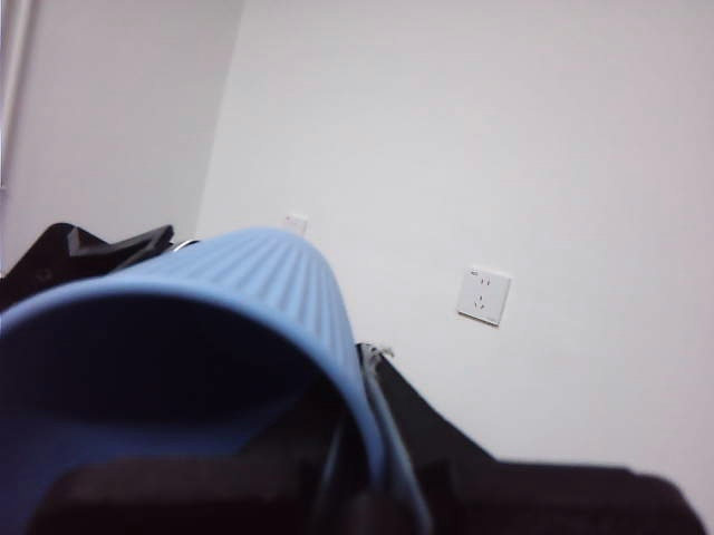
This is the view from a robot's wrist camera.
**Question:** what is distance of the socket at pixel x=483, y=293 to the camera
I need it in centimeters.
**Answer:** Estimated at 90cm.

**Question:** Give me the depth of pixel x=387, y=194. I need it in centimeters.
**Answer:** Depth: 100cm.

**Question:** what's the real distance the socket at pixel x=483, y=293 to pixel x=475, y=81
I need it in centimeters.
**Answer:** Roughly 38cm.

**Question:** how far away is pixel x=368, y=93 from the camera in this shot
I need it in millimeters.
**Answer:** I'd estimate 1013mm.

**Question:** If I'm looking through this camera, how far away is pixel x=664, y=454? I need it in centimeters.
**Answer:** Maybe 72cm.

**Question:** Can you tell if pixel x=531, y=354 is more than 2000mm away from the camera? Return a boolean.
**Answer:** False

